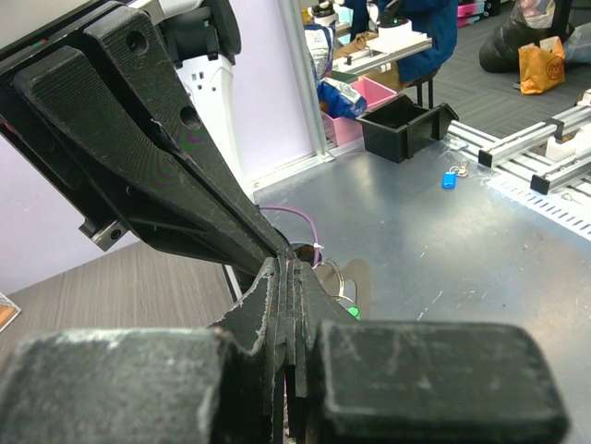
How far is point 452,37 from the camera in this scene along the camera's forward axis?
4.302 ft

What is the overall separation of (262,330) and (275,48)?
2.393 feet

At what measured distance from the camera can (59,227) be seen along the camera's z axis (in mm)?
706

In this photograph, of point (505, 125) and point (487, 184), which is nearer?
point (487, 184)

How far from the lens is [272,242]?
0.533ft

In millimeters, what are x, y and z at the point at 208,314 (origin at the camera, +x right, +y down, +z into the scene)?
(-133, 137, 546)

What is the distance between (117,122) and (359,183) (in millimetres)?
617

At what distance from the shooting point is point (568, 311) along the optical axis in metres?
0.417

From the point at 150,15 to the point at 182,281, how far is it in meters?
0.522

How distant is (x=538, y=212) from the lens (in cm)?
54.9

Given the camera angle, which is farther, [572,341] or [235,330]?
[572,341]

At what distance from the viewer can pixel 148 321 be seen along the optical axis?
1.847 feet

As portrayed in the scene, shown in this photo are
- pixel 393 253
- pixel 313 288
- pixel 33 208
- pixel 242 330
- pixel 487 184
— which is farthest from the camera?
pixel 33 208

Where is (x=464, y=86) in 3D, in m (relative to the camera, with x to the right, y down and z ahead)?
(1.361, -1.109, 2.904)

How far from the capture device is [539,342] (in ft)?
1.301

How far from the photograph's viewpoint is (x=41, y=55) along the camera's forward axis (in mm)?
119

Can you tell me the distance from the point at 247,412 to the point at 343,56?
1.425m
